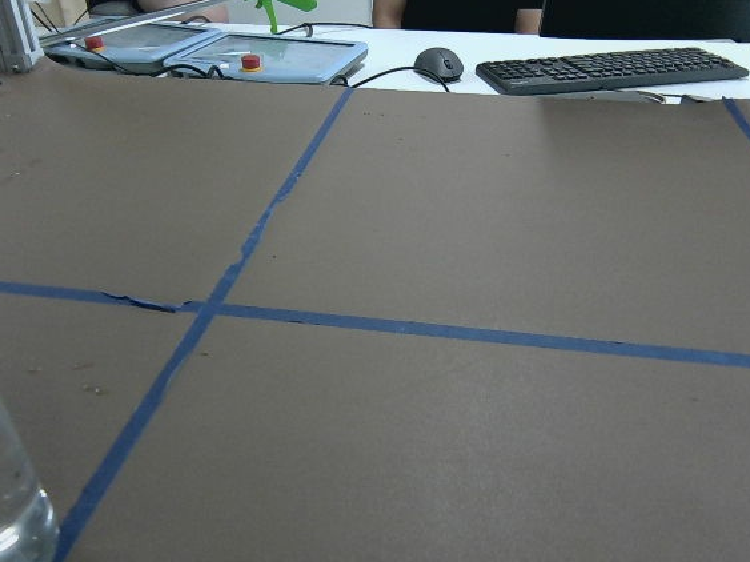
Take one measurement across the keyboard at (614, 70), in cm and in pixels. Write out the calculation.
True size ~ 43.6 cm
Endpoints: (486, 80), (732, 62)
Size in pixels = sqrt((732 - 486)**2 + (80 - 62)**2) = 247 px
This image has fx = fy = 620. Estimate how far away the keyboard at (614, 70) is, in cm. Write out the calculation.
Depth = focal length * true size / size in pixels = 620 * 43.6 / 247 = 109.4 cm
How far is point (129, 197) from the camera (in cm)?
47.4
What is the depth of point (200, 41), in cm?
112.7
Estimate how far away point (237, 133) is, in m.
0.582
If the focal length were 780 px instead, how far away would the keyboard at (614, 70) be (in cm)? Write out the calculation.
Depth = focal length * true size / size in pixels = 780 * 43.6 / 247 = 137.7 cm
